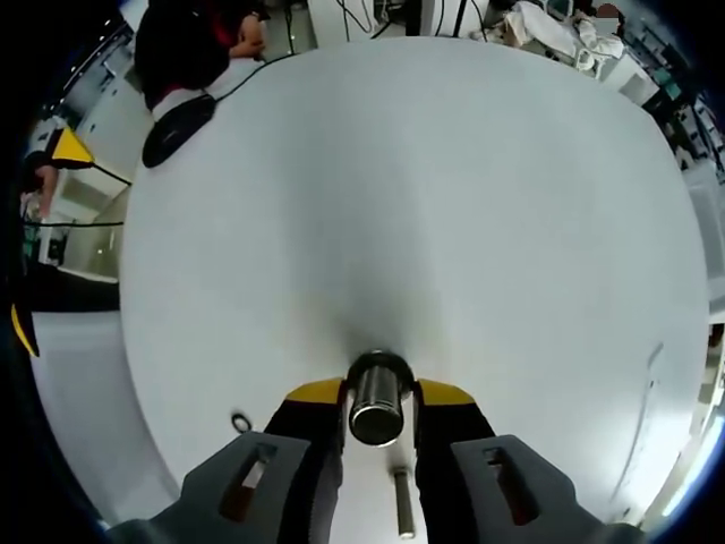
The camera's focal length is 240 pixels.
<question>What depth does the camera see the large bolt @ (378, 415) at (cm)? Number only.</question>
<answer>7.1</answer>
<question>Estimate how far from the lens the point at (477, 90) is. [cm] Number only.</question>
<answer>15.4</answer>
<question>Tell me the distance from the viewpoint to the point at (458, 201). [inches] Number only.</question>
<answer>5.6</answer>
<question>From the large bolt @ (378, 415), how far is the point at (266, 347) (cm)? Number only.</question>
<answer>9.5</answer>
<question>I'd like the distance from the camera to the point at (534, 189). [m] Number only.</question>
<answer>0.141</answer>
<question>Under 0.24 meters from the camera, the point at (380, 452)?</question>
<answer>Yes</answer>
